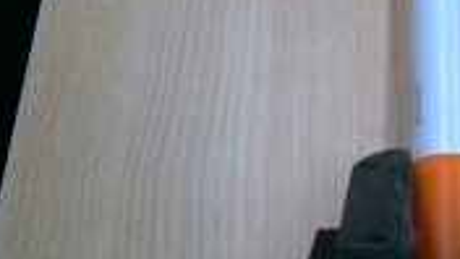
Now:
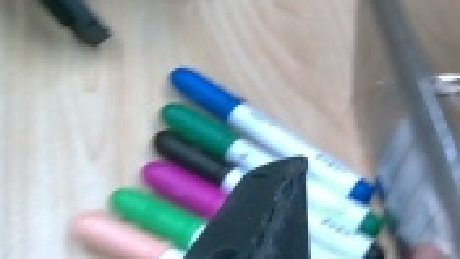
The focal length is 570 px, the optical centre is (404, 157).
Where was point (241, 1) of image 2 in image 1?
out of view
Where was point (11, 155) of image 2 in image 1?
out of view
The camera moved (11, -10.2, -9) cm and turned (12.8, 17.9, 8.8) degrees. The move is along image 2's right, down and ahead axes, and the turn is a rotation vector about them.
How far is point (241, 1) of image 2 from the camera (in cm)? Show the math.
In image 1: out of view, so can't triangulate
Estimated depth ≈ 38.9 cm
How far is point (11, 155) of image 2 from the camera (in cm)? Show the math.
In image 1: out of view, so can't triangulate
Estimated depth ≈ 28.6 cm
